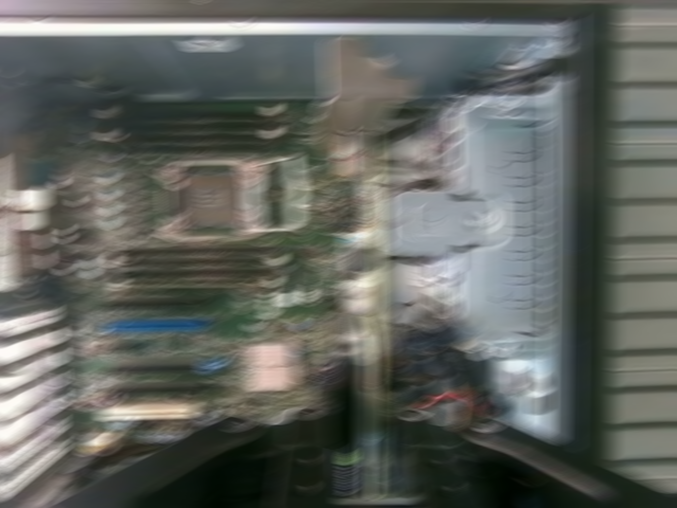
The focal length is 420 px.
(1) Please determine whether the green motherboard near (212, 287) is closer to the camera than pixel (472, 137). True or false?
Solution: false
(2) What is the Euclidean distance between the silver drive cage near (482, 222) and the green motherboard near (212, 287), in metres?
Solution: 0.247
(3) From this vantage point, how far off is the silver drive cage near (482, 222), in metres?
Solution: 0.318
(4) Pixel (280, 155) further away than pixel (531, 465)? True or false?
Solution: true
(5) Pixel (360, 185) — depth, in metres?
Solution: 0.392
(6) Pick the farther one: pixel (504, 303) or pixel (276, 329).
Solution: pixel (276, 329)
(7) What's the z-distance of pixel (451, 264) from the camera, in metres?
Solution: 0.334
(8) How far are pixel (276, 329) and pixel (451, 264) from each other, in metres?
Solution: 0.174
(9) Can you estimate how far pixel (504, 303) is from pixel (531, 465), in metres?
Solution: 0.250
